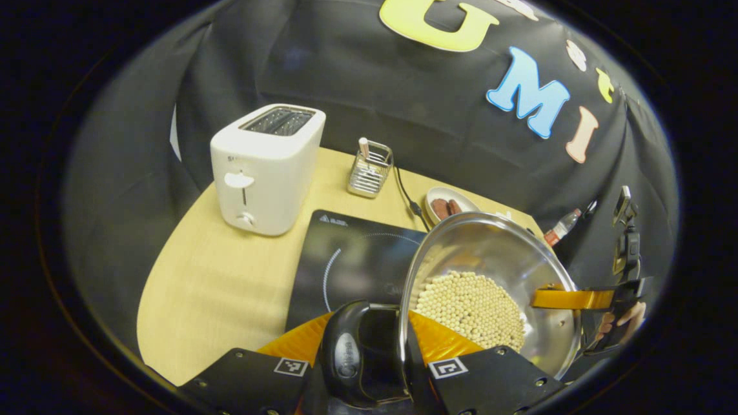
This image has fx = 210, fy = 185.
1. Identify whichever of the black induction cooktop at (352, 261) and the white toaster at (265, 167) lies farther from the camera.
The black induction cooktop
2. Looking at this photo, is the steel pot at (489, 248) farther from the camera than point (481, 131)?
Nope
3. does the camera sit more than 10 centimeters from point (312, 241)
Yep
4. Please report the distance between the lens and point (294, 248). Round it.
12 inches
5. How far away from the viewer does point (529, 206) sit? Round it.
33 inches
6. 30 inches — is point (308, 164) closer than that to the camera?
Yep
